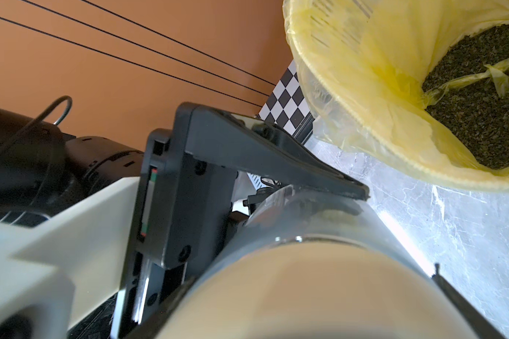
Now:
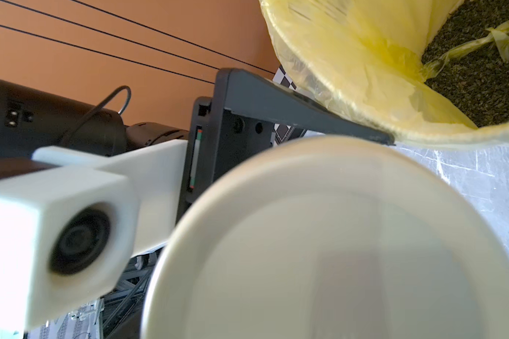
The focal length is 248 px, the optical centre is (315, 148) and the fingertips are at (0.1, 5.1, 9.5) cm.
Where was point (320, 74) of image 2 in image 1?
[349, 110]
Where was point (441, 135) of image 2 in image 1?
[468, 181]
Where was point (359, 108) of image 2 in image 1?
[390, 148]
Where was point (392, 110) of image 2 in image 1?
[420, 151]
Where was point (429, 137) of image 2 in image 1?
[457, 180]
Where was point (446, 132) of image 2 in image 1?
[471, 179]
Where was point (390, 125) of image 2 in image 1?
[419, 165]
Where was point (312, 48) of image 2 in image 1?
[337, 81]
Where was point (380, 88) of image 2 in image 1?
[401, 126]
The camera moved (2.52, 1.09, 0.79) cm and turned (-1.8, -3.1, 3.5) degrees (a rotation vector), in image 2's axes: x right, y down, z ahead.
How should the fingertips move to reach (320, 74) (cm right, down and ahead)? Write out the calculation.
Same point in image 1: (349, 110)
Lens distortion: small
Without the rotation = (349, 110) rotated by (1.8, 3.1, -3.5) degrees = (360, 99)
Parallax in x = 360 − 320 = 40 px
Pixels from centre = 360 − 315 = 45 px
Depth = (focal length × move right − pixels from centre × move ahead) ÷ parallax = (248 × 2.52 − 45 × 0.79) ÷ 40 = (624.96 − 35.55) ÷ 40 = 589.41 ÷ 40 = 14.7 cm
Right of the camera ≈ 0.3 cm
Down from the camera ≈ -4.1 cm
From the fingertips = (right, down, depth) − fingertips = (0.3, -4.1, 14.7) − (0.1, 5.1, 9.5) = (0.2, -9.2, 5.2) cm
Is that point where the fingertips would close? no
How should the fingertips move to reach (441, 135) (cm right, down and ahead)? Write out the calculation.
Same point in image 1: (468, 181)
Lens distortion: small
Without the rotation = (468, 181) rotated by (1.8, 3.1, -3.5) degrees = (488, 164)
Parallax in x = 488 − 441 = 47 px
Pixels from centre = 488 − 315 = 173 px
Depth = (focal length × move right − pixels from centre × move ahead) ÷ parallax = (248 × 2.52 − 173 × 0.79) ÷ 47 = (624.96 − 136.67) ÷ 47 = 488.29 ÷ 47 = 10.4 cm
Right of the camera = (x − centre x) × depth ÷ focal length = (441 − 315) × 10.4 ÷ 248 = 5.3 cm
Down from the camera = (y − centre y) × depth ÷ focal length = (135 − 148) × 10.4 ÷ 248 = -0.5 cm
From the fingertips = (right, down, depth) − fingertips = (5.3, -0.5, 10.4) − (0.1, 5.1, 9.5) = (5.2, -5.6, 0.9) cm
Is that point where the fingertips would close? no
